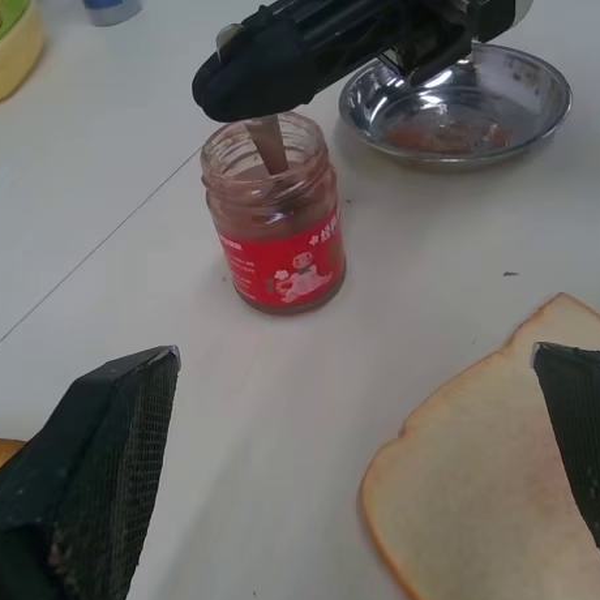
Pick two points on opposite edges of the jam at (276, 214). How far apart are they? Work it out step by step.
Physical size ≈ 5.2 cm
Edges: (215, 227), (337, 203)
Size in the image = sqrt((337 - 215)^2 + (227 - 203)^2) = 124 px
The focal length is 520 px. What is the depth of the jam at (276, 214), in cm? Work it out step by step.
Distance from the camera = focal length * physical size / size in the image = 520 * 5.2 / 124 = 21.8 cm
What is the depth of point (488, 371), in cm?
20.6
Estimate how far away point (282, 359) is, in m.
0.24
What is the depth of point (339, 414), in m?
0.21
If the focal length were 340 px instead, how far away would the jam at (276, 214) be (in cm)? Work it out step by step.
Distance from the camera = focal length * physical size / size in the image = 340 * 5.2 / 124 = 14.3 cm
